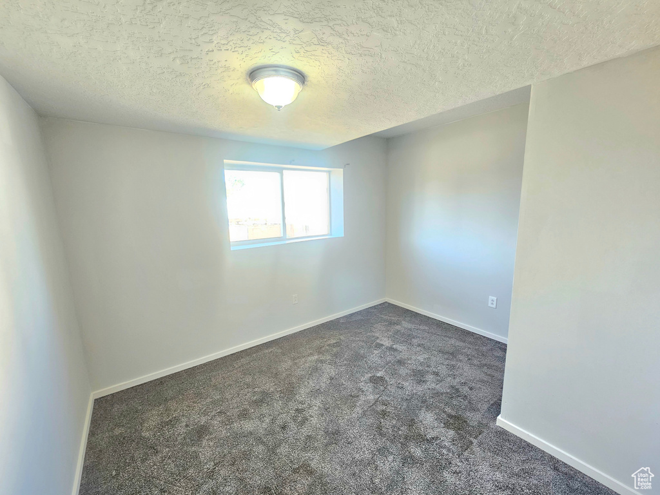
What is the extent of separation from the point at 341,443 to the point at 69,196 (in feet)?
8.24

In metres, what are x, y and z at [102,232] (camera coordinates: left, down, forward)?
(1.75, -0.12, 2.05)

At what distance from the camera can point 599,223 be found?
1287 millimetres

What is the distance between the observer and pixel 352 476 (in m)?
1.46

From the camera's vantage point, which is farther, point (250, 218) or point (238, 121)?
point (250, 218)

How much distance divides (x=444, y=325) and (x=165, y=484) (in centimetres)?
291

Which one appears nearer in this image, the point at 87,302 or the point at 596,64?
the point at 596,64

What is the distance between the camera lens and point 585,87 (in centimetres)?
128

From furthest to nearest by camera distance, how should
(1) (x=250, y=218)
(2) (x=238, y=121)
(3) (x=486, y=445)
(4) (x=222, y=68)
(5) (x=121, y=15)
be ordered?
1. (1) (x=250, y=218)
2. (2) (x=238, y=121)
3. (3) (x=486, y=445)
4. (4) (x=222, y=68)
5. (5) (x=121, y=15)

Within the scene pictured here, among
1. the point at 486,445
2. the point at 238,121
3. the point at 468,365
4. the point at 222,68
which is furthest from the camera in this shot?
the point at 468,365

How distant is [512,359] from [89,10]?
8.25 ft

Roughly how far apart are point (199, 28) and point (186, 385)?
2.46 meters

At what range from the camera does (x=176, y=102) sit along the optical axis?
1.61 meters

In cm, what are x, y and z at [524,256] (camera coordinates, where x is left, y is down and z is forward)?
(-113, 5, 156)

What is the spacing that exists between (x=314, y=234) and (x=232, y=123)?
170cm

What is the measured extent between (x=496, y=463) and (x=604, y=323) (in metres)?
0.96

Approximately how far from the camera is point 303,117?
1947mm

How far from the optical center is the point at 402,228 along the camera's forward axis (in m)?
3.65

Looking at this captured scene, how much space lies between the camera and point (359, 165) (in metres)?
3.46

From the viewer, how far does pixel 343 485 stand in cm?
141

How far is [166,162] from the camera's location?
2.25 meters

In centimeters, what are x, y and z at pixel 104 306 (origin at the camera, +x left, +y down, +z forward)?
(177, 46, 210)

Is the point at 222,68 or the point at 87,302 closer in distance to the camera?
the point at 222,68
